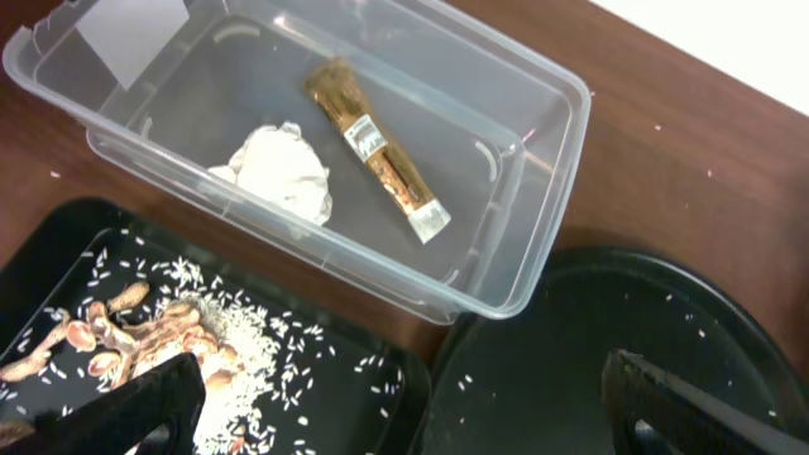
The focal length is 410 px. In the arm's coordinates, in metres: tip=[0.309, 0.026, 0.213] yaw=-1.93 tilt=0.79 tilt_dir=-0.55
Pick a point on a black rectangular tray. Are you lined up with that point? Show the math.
Black rectangular tray: pixel (46, 276)
Going straight down, the gripper lands at: (344, 364)
Error right in the image ≈ -0.203 m
Error up in the image ≈ 0.053 m
Image right, in the arm's axes = (cos(yaw), sin(yaw)) = (cos(-1.93), sin(-1.93)) = (-0.352, -0.936)
Image up, in the arm's axes = (-sin(yaw), cos(yaw)) = (0.936, -0.352)
Move = error right × image right + error up × image up = -0.203 × (-0.352, -0.936) + 0.053 × (0.936, -0.352) = (0.121, 0.171) m
Target = tip + move = (0.309, 0.026) + (0.121, 0.171) = (0.430, 0.197) m
Length of the move = √(0.121² + 0.171²) = 0.209 m
Lined up (within 0.02 m)? 0.209 ≥ 0.02, so no
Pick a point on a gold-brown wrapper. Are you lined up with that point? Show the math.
Gold-brown wrapper: pixel (333, 86)
Going straight down, the gripper lands at: (344, 364)
Error right in the image ≈ -0.024 m
Error up in the image ≈ 0.217 m
Image right, in the arm's axes = (cos(yaw), sin(yaw)) = (cos(-1.93), sin(-1.93)) = (-0.352, -0.936)
Image up, in the arm's axes = (-sin(yaw), cos(yaw)) = (0.936, -0.352)
Move = error right × image right + error up × image up = -0.024 × (-0.352, -0.936) + 0.217 × (0.936, -0.352) = (0.212, -0.054) m
Target = tip + move = (0.309, 0.026) + (0.212, -0.054) = (0.521, -0.028) m
Length of the move = √(0.212² + (-0.054)²) = 0.219 m
Lined up (within 0.02 m)? 0.219 ≥ 0.02, so no
